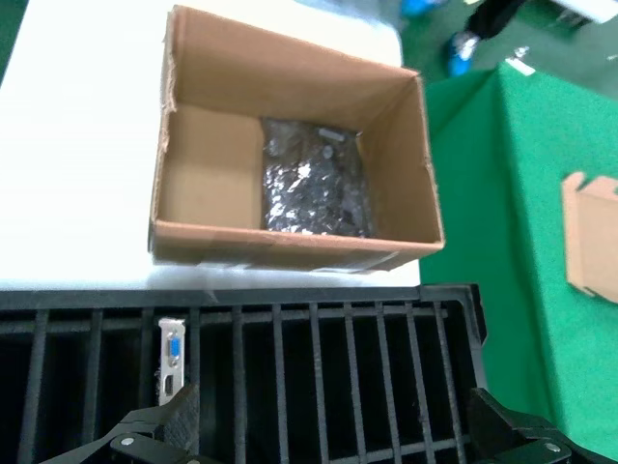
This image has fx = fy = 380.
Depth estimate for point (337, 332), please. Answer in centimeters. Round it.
40 centimeters.
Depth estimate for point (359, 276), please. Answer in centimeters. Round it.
54 centimeters.
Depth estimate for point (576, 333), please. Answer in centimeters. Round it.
74 centimeters.
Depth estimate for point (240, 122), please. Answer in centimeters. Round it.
56 centimeters.
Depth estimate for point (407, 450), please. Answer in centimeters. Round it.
38 centimeters.
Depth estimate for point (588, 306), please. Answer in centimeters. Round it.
77 centimeters.
